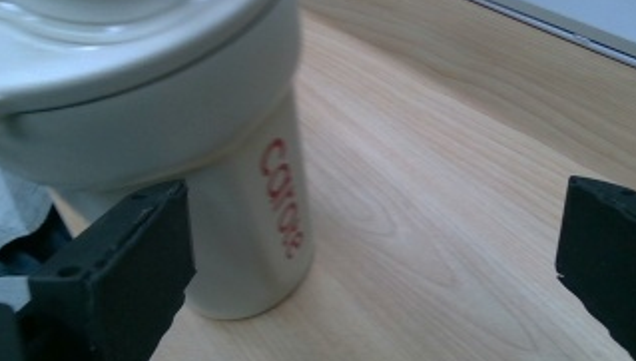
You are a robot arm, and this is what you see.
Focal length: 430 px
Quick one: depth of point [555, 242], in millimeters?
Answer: Roughly 197 mm from the viewpoint.
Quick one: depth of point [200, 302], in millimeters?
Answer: Roughly 180 mm from the viewpoint.
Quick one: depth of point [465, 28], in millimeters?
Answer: Roughly 305 mm from the viewpoint.
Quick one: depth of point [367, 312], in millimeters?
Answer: Roughly 188 mm from the viewpoint.
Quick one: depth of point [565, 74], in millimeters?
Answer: Roughly 265 mm from the viewpoint.
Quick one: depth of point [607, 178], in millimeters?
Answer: Roughly 216 mm from the viewpoint.
